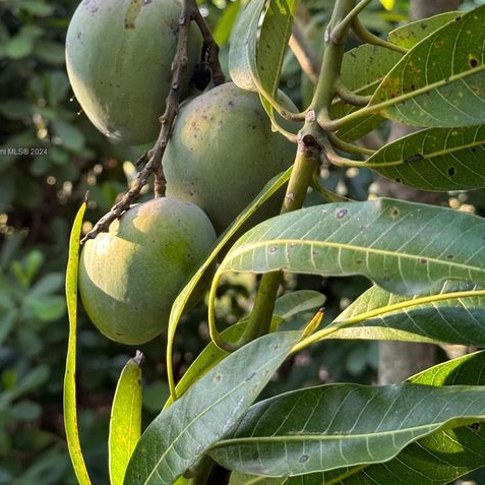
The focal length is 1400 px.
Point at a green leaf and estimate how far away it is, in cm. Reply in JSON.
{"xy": [209, 260], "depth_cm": 77.0}
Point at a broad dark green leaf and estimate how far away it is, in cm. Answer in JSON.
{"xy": [265, 32], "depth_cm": 82.8}
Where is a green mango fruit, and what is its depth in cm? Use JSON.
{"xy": [125, 57], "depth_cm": 90.5}
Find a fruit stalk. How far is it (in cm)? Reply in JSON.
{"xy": [183, 32], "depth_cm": 88.1}
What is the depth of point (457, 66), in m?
0.722
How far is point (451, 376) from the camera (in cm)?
74.2
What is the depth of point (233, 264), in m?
0.735
